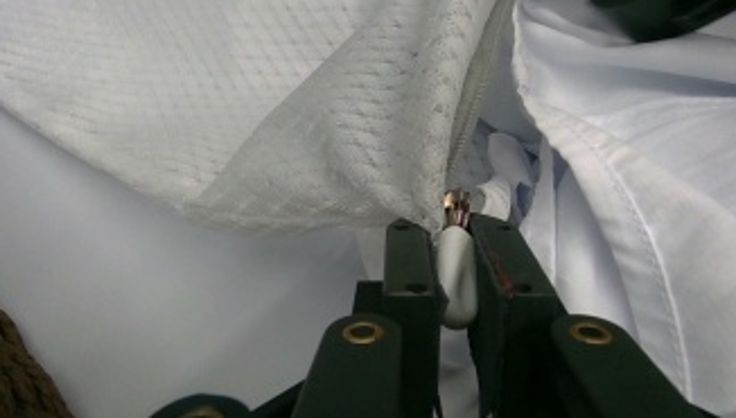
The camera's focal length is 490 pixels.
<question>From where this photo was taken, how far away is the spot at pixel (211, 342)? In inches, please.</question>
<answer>6.7</answer>
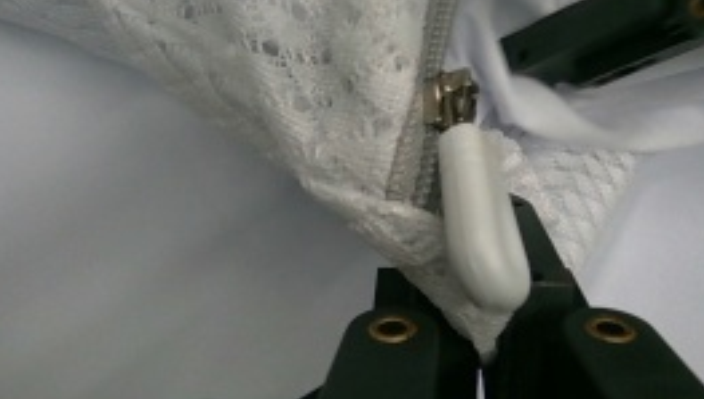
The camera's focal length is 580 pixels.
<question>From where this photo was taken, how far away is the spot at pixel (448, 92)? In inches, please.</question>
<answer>3.1</answer>
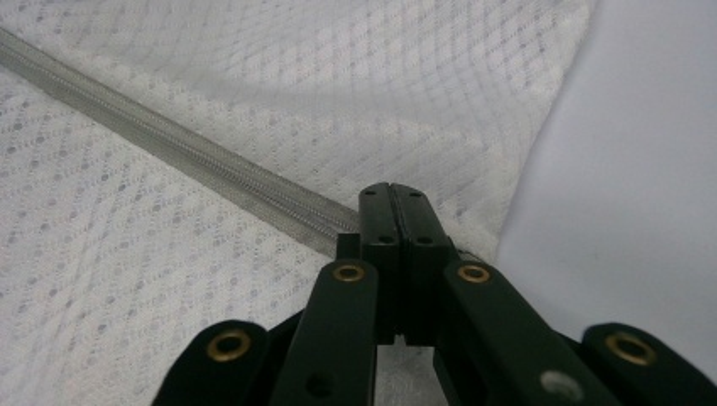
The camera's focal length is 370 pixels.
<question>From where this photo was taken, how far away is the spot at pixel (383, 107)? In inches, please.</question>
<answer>5.2</answer>
